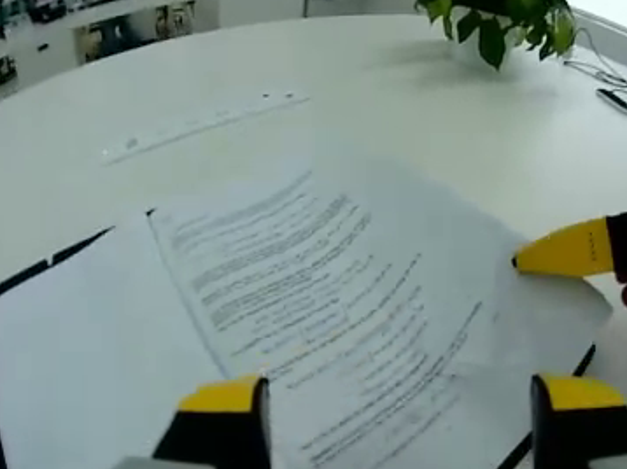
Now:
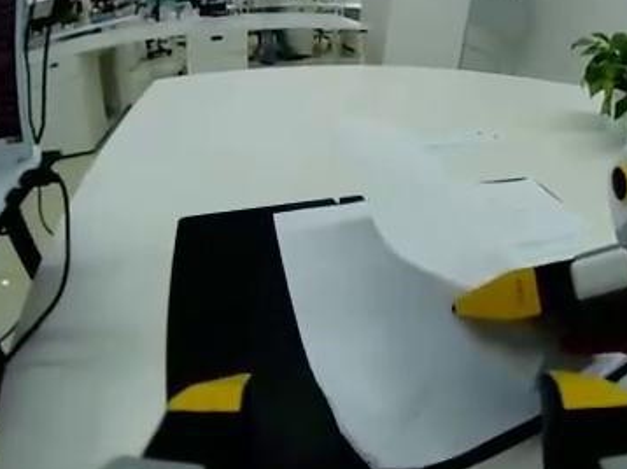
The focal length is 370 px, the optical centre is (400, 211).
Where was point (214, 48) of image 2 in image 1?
[42, 58]
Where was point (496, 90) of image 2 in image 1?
[314, 34]
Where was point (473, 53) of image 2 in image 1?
[317, 2]
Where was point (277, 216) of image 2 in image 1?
out of view
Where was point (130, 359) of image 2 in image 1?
out of view
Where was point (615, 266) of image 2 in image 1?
moved
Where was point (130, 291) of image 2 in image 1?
out of view
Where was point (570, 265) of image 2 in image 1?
moved
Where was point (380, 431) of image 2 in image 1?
out of view
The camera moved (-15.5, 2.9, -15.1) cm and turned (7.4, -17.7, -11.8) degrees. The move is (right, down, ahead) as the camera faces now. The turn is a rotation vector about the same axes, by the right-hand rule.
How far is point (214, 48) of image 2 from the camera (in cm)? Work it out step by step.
Match in image 1: (42, 58)
Lens distortion: too large to triangulate
Depth: about 190.6 cm
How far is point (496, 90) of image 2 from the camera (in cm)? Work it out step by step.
Match in image 1: (314, 34)
Lens distortion: too large to triangulate
Depth: about 105.1 cm
